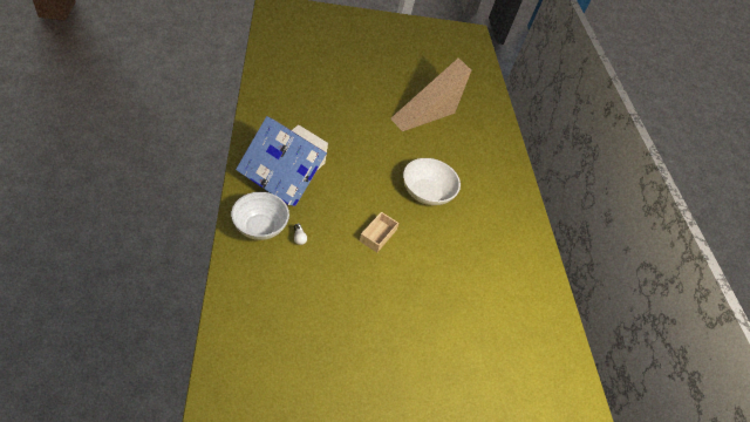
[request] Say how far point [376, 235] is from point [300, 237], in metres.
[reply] About 0.148 metres.
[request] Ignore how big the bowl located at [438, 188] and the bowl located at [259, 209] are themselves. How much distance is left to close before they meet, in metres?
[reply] About 0.242 metres.
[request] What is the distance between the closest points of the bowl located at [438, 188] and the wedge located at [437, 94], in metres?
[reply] About 0.127 metres.
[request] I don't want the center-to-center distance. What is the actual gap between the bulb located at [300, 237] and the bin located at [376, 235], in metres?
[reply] About 0.098 metres.
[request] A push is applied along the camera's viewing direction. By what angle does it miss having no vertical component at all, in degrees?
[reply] About 50°.
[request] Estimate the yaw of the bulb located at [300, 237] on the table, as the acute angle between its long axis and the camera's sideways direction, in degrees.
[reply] About 73°.
